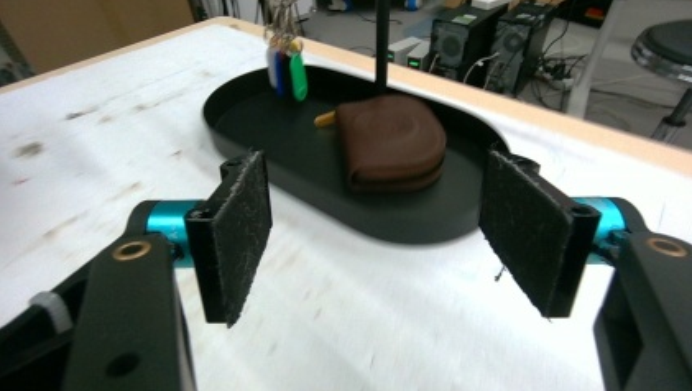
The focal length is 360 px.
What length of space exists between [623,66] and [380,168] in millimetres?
2126

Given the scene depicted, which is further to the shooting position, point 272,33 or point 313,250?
point 272,33

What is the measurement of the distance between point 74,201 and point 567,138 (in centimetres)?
43.9

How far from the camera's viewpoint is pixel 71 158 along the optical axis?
345mm

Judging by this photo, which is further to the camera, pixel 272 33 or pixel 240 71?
pixel 240 71

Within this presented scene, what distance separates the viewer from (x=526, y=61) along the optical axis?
154.1 cm

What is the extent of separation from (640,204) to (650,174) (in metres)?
0.043

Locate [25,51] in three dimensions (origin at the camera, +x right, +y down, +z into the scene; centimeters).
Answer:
(-128.9, -57.9, 143.1)

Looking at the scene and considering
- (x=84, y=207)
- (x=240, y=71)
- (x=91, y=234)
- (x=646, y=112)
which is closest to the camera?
(x=91, y=234)

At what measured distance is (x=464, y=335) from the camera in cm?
20.0

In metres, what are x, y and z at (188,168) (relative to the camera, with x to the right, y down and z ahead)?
(-0.143, -0.025, 0.324)

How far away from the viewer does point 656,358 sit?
2.13 inches

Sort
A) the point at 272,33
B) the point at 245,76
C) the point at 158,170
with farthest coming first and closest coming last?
the point at 245,76
the point at 272,33
the point at 158,170

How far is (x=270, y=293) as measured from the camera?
22.6 centimetres

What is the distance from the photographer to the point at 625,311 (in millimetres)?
69

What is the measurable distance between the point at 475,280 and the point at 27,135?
46.5 cm

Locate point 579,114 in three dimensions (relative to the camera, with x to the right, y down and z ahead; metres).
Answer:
(0.912, -0.318, 1.384)

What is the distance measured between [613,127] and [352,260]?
160.8cm

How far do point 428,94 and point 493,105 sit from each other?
0.076 m

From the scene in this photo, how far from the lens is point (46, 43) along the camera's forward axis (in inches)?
57.18

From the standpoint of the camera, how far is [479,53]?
1.521 m

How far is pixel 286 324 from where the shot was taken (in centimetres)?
21.0
